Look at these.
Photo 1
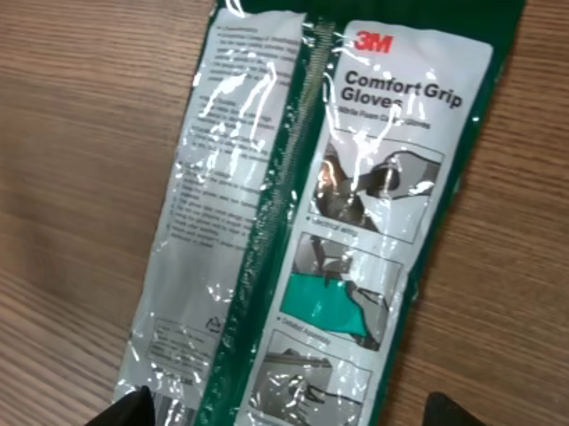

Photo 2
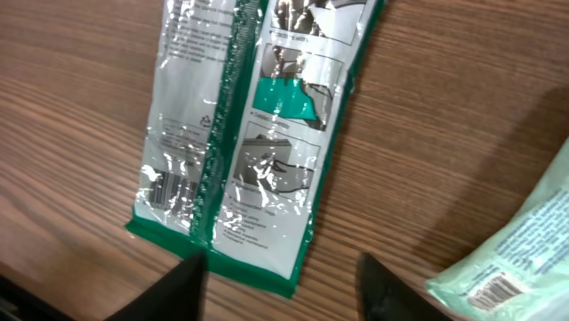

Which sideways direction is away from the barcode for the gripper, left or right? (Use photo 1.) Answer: right
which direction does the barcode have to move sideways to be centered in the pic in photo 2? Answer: left
